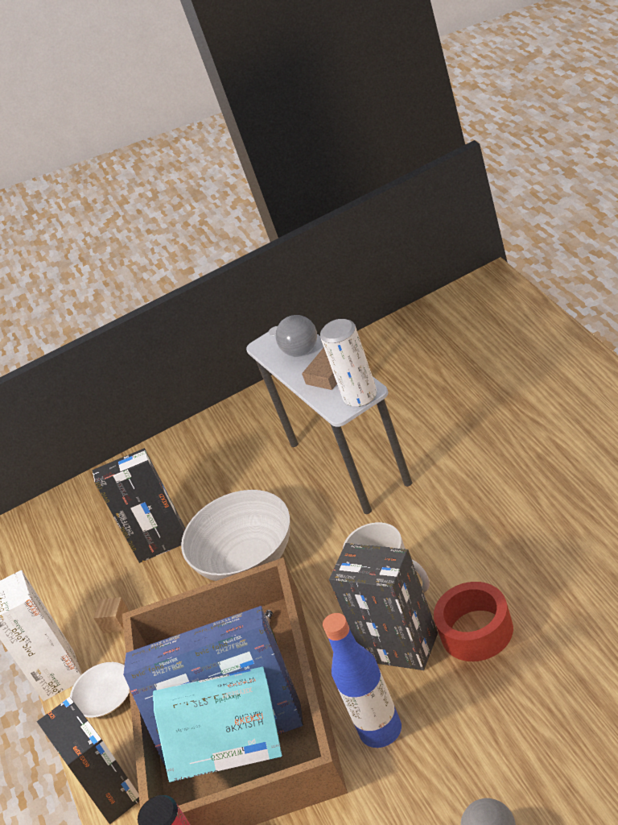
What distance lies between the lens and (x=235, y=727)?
1686 mm

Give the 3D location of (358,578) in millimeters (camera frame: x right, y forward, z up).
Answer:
(66, 1732, -221)

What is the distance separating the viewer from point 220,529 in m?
2.117

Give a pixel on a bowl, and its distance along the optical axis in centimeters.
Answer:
(100, 690), 196.1 centimeters

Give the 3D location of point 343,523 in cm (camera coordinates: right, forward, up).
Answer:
(5.5, 208.2, -17.8)

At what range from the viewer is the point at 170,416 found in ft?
7.829

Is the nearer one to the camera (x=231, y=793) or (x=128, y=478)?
(x=231, y=793)

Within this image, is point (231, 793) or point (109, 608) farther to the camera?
point (109, 608)

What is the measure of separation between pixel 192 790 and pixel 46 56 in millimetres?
3402

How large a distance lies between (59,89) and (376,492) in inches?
119.15

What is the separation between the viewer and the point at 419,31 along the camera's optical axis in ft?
8.628

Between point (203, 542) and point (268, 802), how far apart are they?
52.0 centimetres

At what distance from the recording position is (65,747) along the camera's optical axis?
171.0 centimetres

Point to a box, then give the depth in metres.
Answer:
[35, 638], 1.911 metres

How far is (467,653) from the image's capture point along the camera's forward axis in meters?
1.797

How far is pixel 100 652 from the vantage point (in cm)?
202.4

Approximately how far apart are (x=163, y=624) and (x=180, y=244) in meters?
2.374

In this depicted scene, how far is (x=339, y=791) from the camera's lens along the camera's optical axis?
1.701 m

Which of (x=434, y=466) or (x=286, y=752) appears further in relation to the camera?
(x=434, y=466)
